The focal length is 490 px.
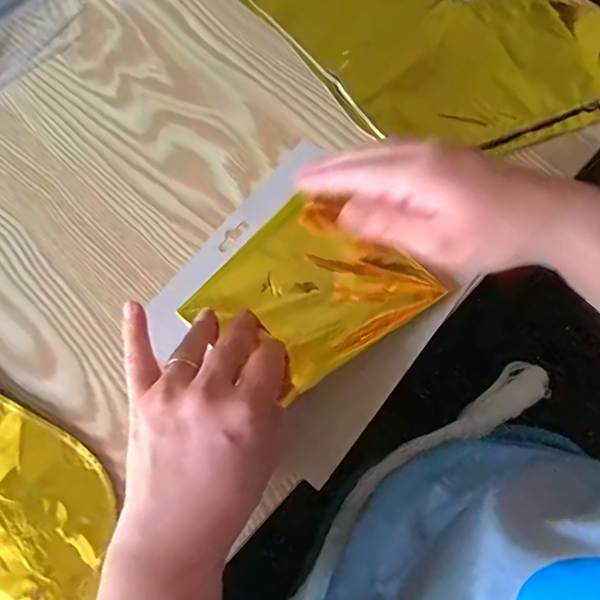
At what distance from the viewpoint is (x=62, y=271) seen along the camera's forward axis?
1.150 feet

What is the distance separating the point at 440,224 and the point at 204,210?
182mm

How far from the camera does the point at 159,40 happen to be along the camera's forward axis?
0.407 metres

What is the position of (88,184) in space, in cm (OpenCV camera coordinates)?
(-15.3, -8.4, 36.9)

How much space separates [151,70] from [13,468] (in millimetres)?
304

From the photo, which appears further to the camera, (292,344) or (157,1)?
(157,1)

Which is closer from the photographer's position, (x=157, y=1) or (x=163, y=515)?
(x=163, y=515)

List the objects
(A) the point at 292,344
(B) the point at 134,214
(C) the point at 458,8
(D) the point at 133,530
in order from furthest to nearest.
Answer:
1. (C) the point at 458,8
2. (B) the point at 134,214
3. (A) the point at 292,344
4. (D) the point at 133,530

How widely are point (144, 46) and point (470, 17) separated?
0.270 m

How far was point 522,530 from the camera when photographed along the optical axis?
0.799ft

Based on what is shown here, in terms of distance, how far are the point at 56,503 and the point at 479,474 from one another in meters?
0.286

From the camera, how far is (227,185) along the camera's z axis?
1.192ft

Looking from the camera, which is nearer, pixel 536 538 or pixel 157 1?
pixel 536 538

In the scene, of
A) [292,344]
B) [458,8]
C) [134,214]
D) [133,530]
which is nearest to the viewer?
[133,530]

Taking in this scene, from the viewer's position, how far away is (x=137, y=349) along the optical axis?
0.274m

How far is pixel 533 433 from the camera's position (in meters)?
0.367

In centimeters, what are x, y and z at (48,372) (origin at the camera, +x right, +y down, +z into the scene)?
(-16.1, 4.7, 32.5)

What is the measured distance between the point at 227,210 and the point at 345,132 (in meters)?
0.109

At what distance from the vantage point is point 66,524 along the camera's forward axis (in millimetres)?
294

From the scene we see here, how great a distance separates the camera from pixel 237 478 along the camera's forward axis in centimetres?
23.7

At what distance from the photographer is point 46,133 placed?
0.384 metres

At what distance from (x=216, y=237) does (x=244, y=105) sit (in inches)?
4.50

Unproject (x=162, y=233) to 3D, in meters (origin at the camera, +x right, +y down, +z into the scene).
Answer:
(-0.097, -0.047, 0.355)
